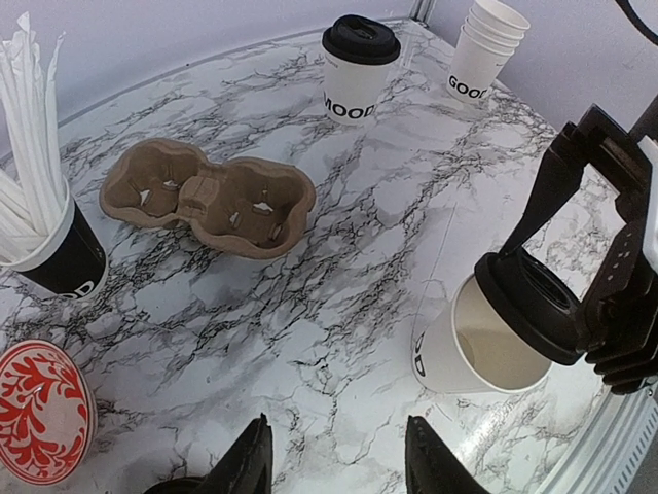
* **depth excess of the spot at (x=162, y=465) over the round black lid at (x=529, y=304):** 0.066 m.
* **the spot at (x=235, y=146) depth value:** 0.387 m.
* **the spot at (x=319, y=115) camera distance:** 0.429 m.
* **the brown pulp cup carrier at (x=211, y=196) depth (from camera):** 0.301 m.
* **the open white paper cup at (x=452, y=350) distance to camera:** 0.204 m.
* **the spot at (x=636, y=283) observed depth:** 0.062 m.
